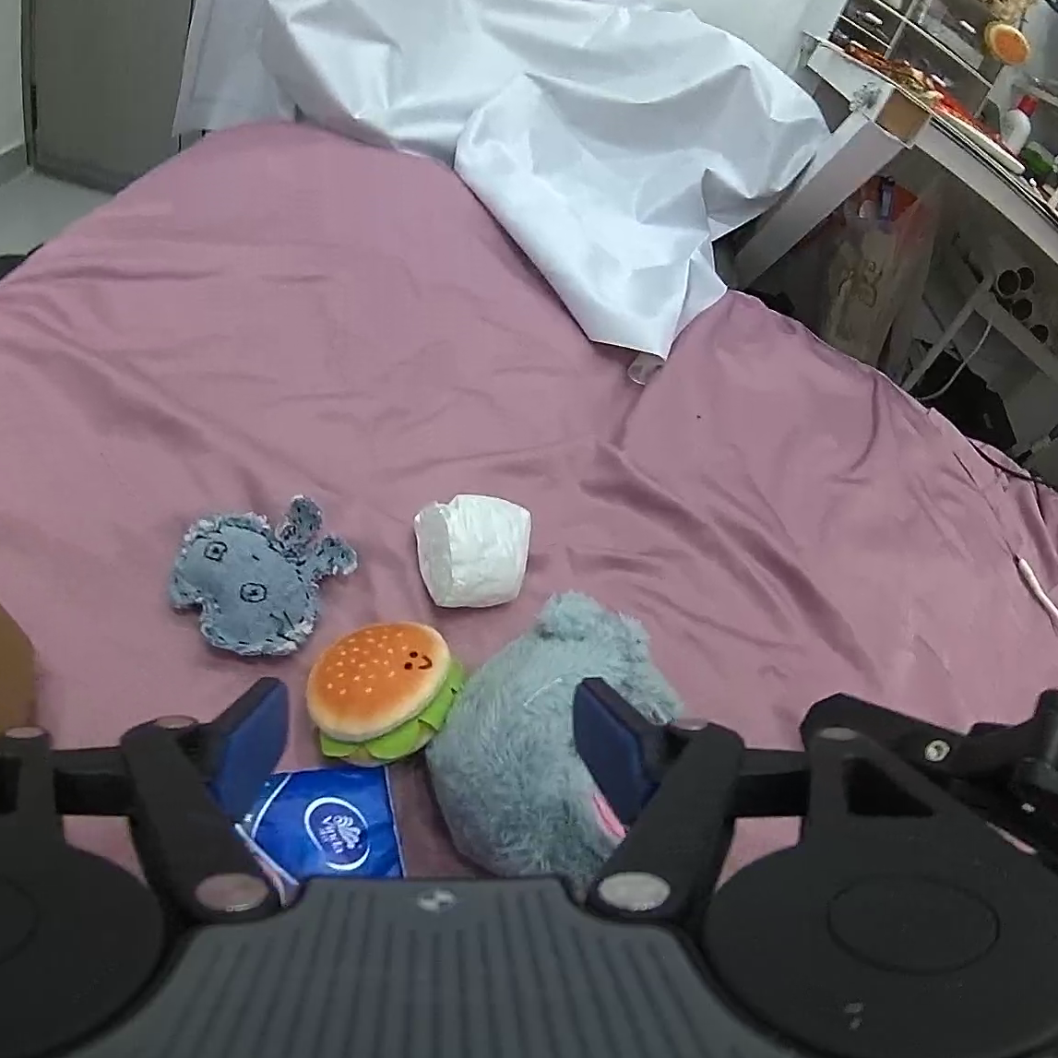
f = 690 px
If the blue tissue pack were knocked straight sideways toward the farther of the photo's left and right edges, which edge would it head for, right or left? right
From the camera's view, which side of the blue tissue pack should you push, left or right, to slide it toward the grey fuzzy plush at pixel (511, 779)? left
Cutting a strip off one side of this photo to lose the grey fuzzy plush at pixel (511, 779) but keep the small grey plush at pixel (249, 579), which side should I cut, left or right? right
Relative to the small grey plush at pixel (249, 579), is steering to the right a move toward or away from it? away from
